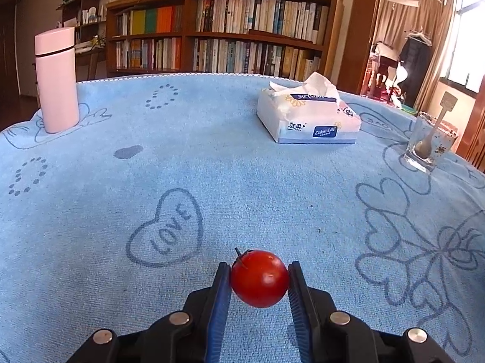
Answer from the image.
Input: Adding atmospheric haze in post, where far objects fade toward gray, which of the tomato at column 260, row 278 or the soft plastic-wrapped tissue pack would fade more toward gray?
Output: the soft plastic-wrapped tissue pack
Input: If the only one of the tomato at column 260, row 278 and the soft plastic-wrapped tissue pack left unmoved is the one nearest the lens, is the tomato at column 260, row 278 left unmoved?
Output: yes
